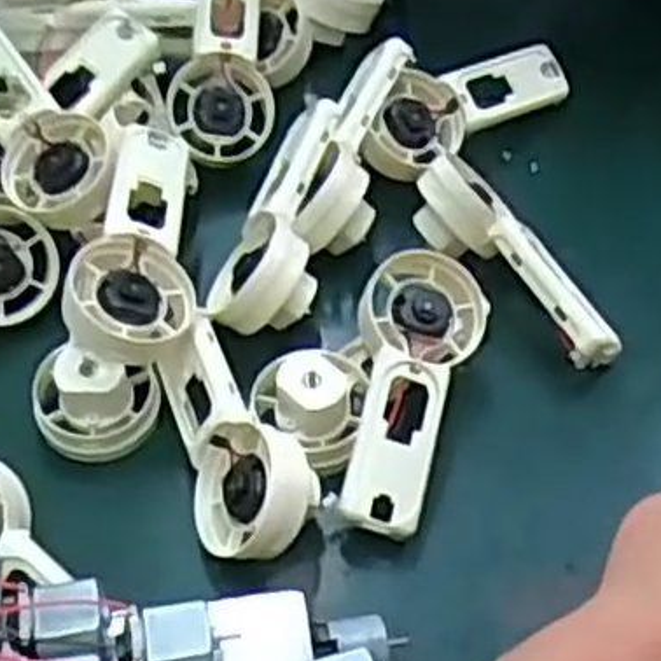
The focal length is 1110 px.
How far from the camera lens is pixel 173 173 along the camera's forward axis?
0.379m

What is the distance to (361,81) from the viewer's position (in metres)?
0.419

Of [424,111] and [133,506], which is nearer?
[133,506]

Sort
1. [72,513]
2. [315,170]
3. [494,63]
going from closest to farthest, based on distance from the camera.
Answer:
[72,513] < [315,170] < [494,63]

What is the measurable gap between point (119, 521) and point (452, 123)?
19.4cm

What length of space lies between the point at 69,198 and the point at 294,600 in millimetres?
171

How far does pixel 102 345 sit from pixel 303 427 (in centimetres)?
6.6

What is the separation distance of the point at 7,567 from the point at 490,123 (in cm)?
24.3

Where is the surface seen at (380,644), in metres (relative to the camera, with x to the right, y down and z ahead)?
(0.014, 0.086, 0.298)

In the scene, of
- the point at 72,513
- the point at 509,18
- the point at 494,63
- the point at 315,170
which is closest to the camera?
the point at 72,513

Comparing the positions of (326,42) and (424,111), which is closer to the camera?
(424,111)

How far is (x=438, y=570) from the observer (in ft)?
1.077

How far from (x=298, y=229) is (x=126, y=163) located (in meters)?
0.061

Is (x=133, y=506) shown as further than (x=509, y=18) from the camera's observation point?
No

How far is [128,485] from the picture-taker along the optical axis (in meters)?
0.357

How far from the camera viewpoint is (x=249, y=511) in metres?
0.319

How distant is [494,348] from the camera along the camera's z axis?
379mm

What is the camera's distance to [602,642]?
0.172 meters

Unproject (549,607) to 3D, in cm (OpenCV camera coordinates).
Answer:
(6.5, 8.2, 32.1)

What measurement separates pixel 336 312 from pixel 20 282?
4.51 inches

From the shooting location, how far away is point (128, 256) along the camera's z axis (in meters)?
0.361

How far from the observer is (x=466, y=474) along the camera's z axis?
352 mm

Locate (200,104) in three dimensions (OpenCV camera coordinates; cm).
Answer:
(-4.9, -8.5, 42.5)
